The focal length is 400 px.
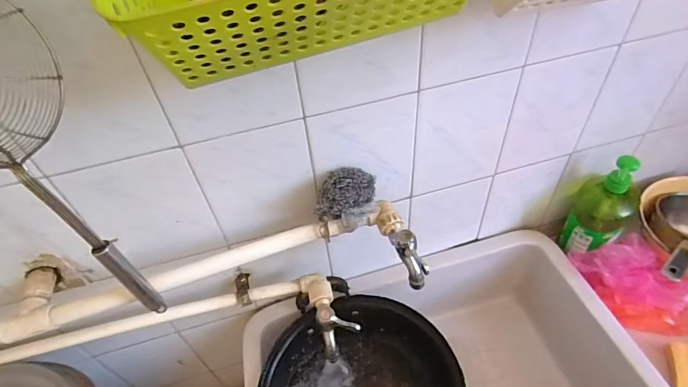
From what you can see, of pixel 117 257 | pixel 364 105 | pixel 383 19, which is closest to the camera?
pixel 383 19

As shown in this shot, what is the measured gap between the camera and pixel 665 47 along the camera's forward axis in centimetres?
58.9

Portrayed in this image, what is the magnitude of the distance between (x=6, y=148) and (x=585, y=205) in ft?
2.734

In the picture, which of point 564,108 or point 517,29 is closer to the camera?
point 517,29

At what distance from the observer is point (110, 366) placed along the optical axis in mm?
814

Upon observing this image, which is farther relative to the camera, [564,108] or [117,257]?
[564,108]

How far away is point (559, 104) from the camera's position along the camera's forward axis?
60.1 cm

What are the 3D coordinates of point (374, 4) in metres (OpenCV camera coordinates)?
(0.022, -0.139, 0.294)

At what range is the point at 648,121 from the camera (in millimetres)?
695

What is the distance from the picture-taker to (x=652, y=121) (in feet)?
2.285

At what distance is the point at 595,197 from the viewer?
72.4cm

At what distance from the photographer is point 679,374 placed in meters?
0.649

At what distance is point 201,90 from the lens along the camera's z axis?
0.443 meters

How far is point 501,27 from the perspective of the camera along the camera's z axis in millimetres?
484

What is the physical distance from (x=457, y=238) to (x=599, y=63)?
1.214ft

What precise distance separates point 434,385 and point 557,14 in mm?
565

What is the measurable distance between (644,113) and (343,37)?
0.614m

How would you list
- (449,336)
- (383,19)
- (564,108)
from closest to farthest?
1. (383,19)
2. (564,108)
3. (449,336)

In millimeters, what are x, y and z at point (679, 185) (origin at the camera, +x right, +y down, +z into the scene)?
(644, -15, 772)

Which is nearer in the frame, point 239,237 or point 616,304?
point 239,237

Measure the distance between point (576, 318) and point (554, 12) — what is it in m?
0.535

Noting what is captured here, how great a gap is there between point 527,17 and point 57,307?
681 millimetres

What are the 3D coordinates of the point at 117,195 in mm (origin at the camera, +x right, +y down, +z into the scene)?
(-291, 3, 517)
